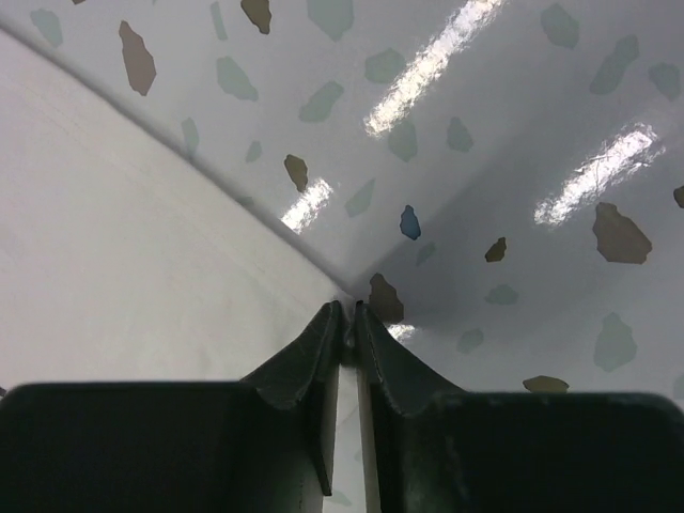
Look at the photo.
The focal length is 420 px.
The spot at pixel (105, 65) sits 14.7 cm from the camera.
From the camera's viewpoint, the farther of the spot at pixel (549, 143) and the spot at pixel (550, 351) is the spot at pixel (550, 351).
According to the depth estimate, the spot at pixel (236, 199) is 15.1 cm from the camera.
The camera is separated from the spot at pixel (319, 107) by 12.9 cm.
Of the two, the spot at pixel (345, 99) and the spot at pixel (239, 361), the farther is the spot at pixel (239, 361).
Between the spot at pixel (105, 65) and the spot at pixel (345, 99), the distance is 9.0 cm.
